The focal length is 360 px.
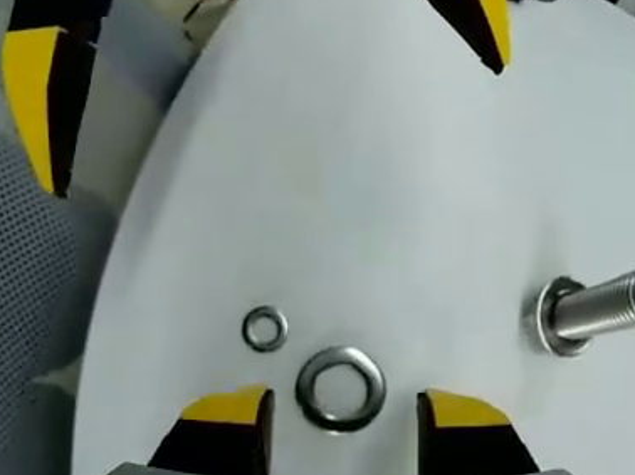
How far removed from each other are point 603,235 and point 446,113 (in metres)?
0.115

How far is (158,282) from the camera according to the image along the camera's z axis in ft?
0.504

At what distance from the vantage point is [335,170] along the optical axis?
16.9 centimetres

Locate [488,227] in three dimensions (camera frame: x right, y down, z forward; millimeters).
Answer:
(81, -5, 156)

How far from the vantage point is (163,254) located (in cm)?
15.8

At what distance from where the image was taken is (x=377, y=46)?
7.82 inches

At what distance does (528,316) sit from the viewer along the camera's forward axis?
0.451ft

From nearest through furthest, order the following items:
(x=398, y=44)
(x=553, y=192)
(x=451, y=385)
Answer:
1. (x=451, y=385)
2. (x=553, y=192)
3. (x=398, y=44)

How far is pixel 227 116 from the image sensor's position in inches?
7.22

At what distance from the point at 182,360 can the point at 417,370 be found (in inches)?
3.96

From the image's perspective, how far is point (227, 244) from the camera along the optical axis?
0.520 feet

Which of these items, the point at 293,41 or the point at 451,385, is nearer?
the point at 451,385

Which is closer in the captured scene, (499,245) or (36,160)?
(36,160)

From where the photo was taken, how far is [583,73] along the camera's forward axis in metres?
0.193

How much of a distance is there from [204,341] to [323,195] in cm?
8.5

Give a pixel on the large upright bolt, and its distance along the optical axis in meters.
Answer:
[595,306], 0.097 meters

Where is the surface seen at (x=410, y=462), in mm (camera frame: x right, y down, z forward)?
(38, 93, 122)

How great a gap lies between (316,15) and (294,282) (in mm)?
183

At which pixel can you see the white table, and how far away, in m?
(336, 133), 0.176 m
